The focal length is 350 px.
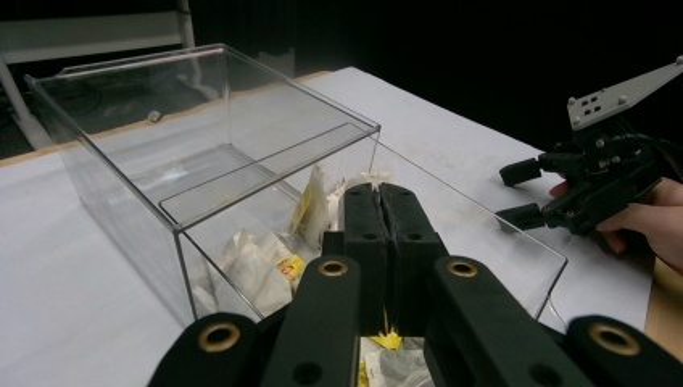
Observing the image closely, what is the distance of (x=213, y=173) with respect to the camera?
1.158ft

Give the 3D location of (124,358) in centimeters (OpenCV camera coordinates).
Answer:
(-13.3, 10.1, 21.2)

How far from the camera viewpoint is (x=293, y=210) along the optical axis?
0.831ft

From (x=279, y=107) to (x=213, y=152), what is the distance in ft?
0.376

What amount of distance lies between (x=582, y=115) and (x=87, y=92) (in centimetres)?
39.6

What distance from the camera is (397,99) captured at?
0.563m

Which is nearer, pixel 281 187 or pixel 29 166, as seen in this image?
pixel 281 187

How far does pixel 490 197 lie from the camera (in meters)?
0.394

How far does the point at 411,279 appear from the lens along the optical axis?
8.0 centimetres

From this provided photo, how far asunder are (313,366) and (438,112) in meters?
0.543

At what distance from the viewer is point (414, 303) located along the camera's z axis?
0.081 m

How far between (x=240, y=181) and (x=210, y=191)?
0.054ft

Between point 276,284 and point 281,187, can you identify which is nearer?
point 276,284

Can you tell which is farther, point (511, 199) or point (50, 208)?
point (511, 199)

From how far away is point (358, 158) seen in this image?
0.246 meters

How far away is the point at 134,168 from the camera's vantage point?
0.331 meters

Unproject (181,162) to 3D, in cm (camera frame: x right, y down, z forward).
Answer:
(-16.6, -3.3, 36.0)
